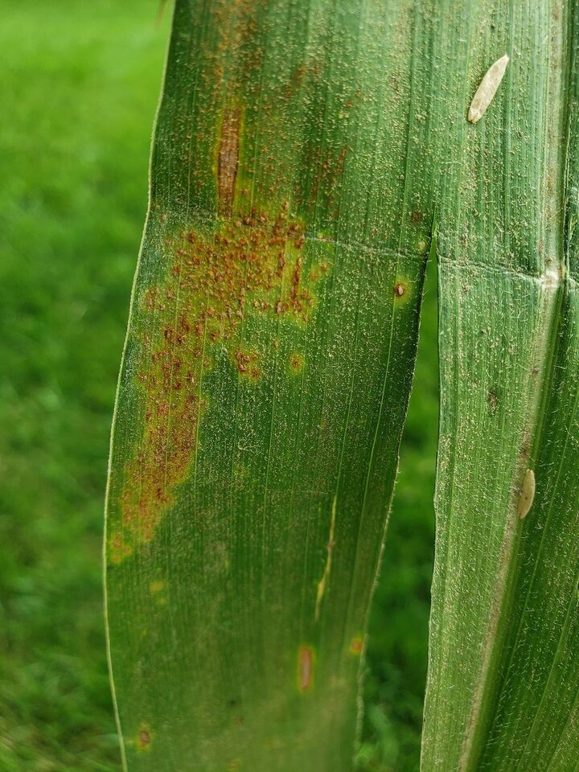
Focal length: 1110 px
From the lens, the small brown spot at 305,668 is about 12 cm away.
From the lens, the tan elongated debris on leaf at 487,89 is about 10 cm away.
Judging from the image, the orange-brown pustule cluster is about 4 cm long.
